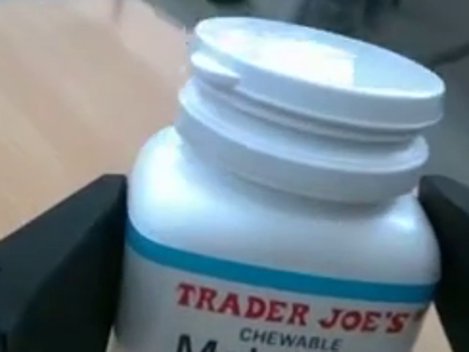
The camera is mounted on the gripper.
Need depth of pixel column 343, row 307 from the camera. [centimeters] 9.0
What distance is pixel column 347, row 106 from the camera at in centimeters? 8.4
Quick one: pixel column 14, row 341 nearer the lens than pixel column 127, row 127? Reply YES or NO. YES
Depth to the white melatonin bottle seen at column 278, row 265, please. [centimeters] 8.8
From this vantage point, how far off is pixel column 284, row 178 in centimeters? 8.5
